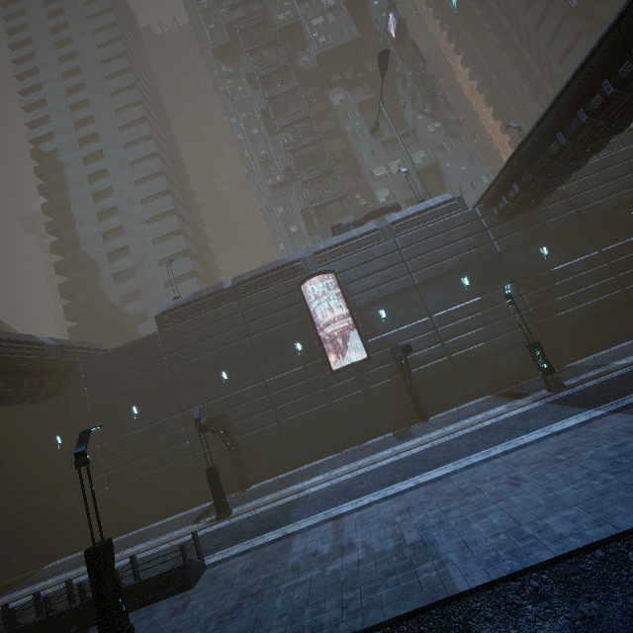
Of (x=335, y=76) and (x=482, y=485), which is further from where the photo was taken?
(x=335, y=76)

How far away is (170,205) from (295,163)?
16803 mm

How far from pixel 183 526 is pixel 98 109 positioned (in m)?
54.1

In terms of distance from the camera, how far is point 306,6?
4097 cm

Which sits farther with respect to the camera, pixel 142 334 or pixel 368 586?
pixel 142 334

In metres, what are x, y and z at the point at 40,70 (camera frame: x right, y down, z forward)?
(-40.70, -36.18, 46.59)

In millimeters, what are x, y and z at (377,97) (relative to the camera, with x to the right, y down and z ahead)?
(7958, -28661, 41406)

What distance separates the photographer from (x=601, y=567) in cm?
553

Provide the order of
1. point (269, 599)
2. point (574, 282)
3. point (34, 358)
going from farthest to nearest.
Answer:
point (574, 282) > point (34, 358) > point (269, 599)

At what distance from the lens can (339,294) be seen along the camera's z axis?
2194cm

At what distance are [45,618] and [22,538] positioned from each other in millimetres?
16395

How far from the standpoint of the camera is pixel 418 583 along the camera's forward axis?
637cm

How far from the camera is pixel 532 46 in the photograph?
138 ft

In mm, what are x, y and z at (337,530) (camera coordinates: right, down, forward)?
(663, 6681, 9875)

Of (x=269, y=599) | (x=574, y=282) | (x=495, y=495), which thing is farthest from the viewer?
(x=574, y=282)

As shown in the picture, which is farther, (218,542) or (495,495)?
(218,542)

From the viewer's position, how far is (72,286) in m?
39.7

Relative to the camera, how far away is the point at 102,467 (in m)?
21.2

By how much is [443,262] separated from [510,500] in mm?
16559

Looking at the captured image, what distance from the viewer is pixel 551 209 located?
71.4ft

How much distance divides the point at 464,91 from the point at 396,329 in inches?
2869

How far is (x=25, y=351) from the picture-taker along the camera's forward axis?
19.3m

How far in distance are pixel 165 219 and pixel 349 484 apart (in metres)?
39.0
